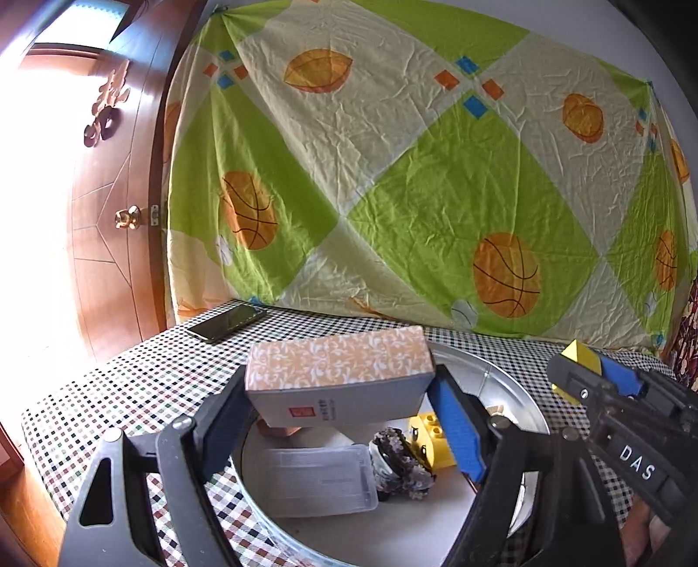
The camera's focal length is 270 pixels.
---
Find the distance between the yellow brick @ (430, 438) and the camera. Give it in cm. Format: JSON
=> {"result_cm": 19}
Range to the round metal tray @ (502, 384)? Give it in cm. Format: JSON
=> {"result_cm": 24}
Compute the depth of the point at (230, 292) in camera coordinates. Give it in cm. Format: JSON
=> {"result_cm": 58}
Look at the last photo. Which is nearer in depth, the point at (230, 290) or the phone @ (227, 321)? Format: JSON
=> {"result": "phone @ (227, 321)"}
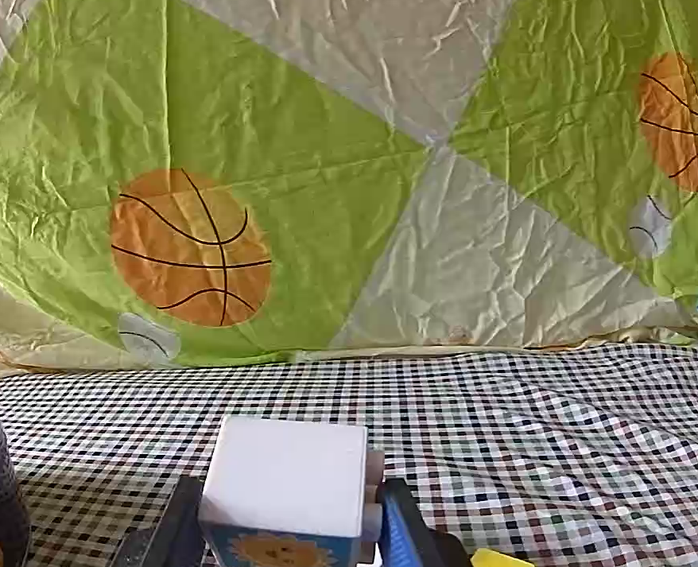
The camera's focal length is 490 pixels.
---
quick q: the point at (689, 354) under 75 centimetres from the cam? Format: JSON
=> {"result": true}
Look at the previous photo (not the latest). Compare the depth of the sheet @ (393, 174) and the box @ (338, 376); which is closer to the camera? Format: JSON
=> {"result": "box"}
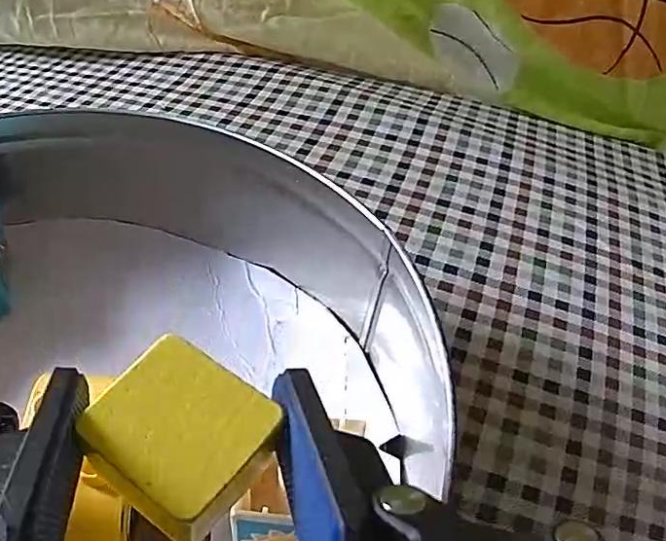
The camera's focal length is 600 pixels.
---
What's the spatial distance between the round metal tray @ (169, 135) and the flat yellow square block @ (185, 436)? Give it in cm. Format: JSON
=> {"result_cm": 15}
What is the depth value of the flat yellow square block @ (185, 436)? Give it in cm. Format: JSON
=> {"result_cm": 10}
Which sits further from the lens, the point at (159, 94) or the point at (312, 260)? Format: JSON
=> {"result": "point at (159, 94)"}
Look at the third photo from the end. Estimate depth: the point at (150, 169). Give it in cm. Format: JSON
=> {"result_cm": 48}
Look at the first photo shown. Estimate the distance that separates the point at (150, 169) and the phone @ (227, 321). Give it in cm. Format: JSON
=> {"result_cm": 45}
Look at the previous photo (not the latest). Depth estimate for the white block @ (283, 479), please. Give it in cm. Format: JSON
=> {"result_cm": 11}
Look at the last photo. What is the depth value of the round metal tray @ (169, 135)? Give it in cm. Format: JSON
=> {"result_cm": 22}
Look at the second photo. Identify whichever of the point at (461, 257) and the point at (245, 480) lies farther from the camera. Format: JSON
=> {"result": "point at (461, 257)"}
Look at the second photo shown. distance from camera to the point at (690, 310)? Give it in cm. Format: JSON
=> {"result_cm": 47}
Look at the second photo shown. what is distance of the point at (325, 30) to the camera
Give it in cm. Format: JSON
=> {"result_cm": 41}
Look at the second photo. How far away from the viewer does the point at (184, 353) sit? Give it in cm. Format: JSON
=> {"result_cm": 49}
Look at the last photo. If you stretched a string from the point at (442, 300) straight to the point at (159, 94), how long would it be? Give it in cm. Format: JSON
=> {"result_cm": 24}
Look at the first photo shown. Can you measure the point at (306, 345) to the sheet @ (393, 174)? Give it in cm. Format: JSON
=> {"result_cm": 40}
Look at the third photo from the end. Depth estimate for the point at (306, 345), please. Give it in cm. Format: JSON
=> {"result_cm": 11}
